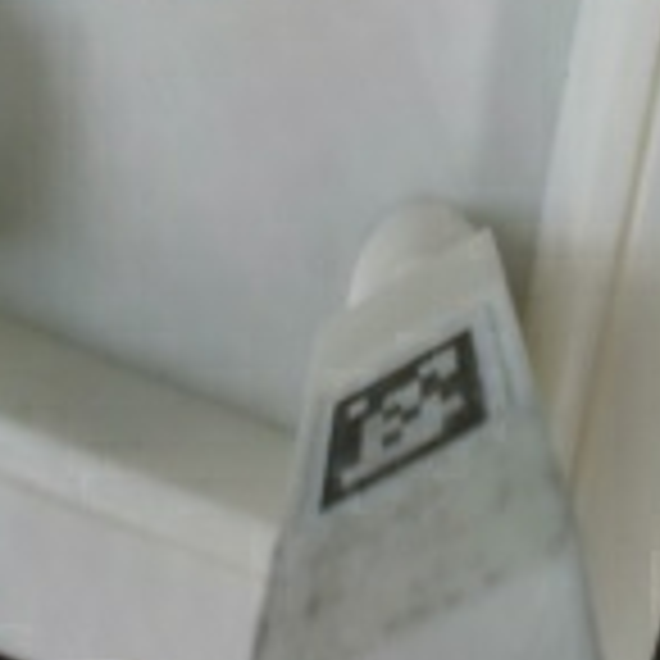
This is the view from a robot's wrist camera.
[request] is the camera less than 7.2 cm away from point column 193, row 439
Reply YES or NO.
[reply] NO
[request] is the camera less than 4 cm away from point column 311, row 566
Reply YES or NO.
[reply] NO
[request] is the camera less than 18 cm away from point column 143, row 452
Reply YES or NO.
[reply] YES
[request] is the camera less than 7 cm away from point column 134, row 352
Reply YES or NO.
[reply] NO
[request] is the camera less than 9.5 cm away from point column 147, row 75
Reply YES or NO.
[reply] NO
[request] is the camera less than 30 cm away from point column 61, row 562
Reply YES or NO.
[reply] YES
